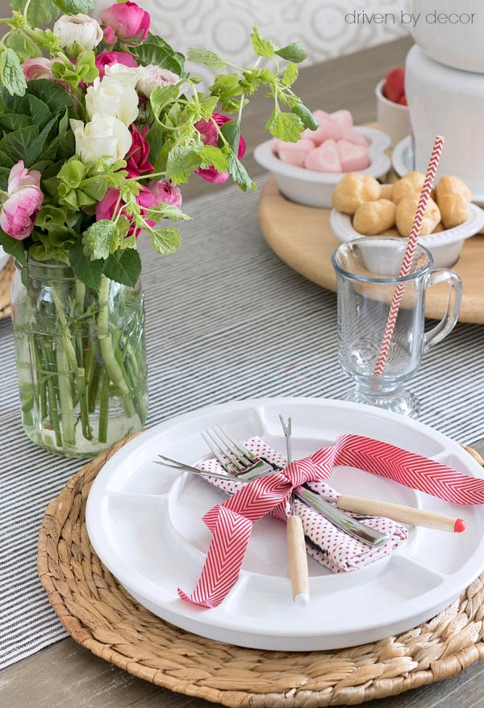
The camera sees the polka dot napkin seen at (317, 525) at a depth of 971 mm.
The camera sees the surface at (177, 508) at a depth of 1018 mm.
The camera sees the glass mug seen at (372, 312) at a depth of 1171 mm.
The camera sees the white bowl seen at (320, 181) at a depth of 1436 mm.
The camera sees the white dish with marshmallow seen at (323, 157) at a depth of 1447 mm.
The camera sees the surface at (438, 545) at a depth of 981 mm.
